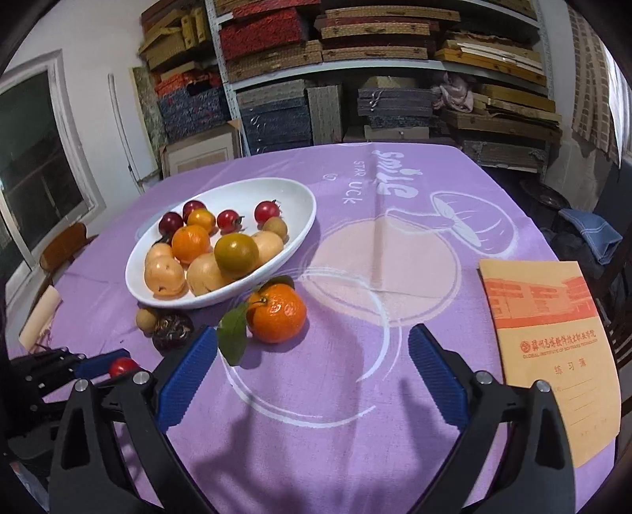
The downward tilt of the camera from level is 39°.
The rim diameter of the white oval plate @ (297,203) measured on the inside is 24.3 cm.
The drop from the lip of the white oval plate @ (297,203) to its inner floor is 2.9 cm.
